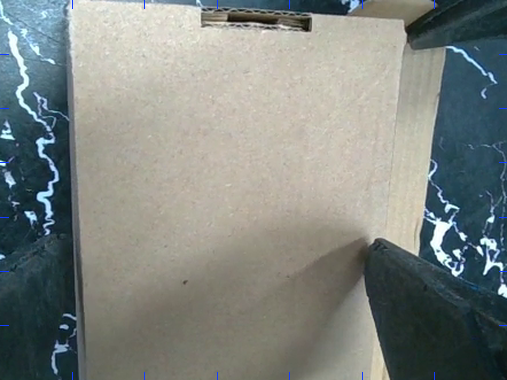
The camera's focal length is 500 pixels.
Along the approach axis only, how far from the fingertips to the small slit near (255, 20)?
0.036 m
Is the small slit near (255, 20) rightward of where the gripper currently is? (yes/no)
Yes
